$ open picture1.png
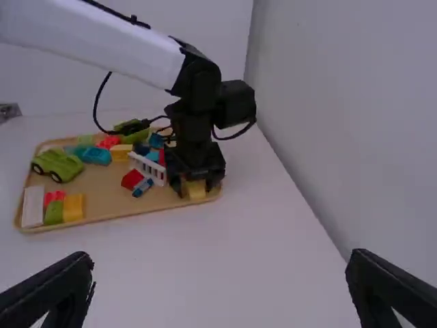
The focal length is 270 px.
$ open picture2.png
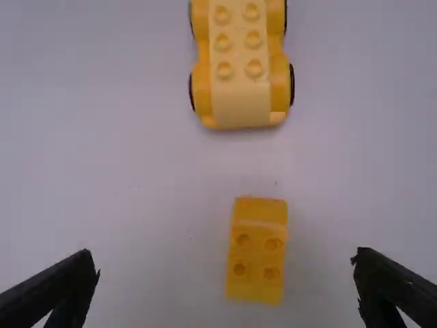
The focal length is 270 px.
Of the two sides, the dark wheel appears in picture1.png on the left.
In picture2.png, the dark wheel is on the right.
